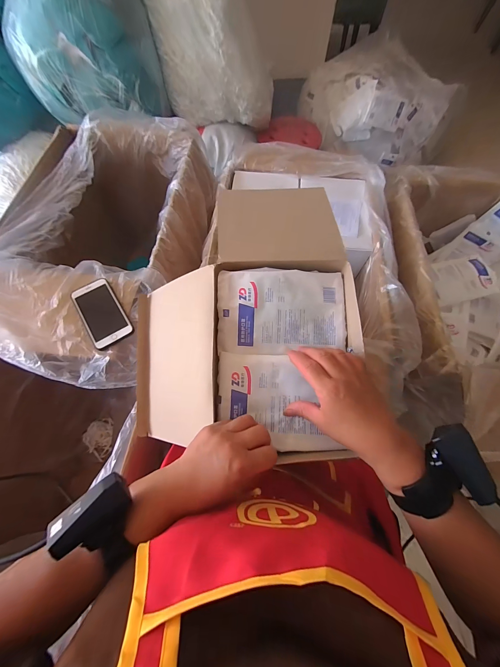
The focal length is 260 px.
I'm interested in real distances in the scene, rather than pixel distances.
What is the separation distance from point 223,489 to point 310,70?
7.240ft

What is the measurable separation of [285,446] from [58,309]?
0.532 m

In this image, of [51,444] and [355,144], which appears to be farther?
[355,144]

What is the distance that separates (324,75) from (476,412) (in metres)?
1.850

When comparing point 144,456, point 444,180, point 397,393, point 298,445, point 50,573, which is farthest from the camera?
point 444,180

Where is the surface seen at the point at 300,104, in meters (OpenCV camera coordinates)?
(0.305, -1.393, 1.582)

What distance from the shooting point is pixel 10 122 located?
1.060 meters

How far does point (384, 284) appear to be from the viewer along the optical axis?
23.89 inches

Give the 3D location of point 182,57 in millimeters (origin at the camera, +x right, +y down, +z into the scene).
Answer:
(-266, -1093, 1029)

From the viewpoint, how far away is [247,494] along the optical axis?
336 mm

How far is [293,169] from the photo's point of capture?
759 mm

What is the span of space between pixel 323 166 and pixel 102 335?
74.3 cm

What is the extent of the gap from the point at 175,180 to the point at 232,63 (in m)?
0.744

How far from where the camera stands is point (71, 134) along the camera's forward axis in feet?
2.769

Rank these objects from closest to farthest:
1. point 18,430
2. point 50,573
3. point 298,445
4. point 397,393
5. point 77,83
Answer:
point 50,573 < point 298,445 < point 397,393 < point 18,430 < point 77,83

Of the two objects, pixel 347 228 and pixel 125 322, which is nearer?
pixel 125 322

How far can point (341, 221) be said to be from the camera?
2.251ft

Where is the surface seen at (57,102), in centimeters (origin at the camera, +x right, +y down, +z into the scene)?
(-72.6, -87.4, 98.3)

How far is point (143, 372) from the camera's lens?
0.466 meters

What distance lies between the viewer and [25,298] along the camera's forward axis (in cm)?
54.5

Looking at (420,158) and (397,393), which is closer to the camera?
(397,393)

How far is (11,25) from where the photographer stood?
0.851 meters

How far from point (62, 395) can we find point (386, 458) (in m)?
0.902
